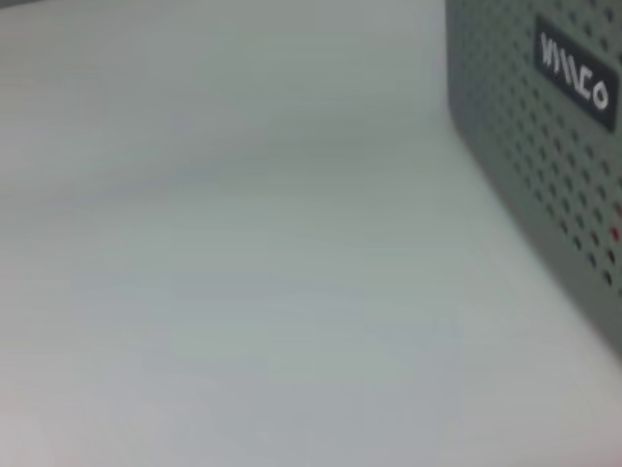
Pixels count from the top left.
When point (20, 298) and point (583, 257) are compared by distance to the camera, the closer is point (583, 257).
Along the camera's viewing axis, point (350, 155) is 46.4 centimetres out.
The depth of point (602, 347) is 35.4 centimetres.
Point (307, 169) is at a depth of 45.9 centimetres.
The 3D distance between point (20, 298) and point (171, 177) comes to 10.0 centimetres.
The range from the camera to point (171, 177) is 46.8 centimetres.
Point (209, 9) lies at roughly 60.5 centimetres from the camera.
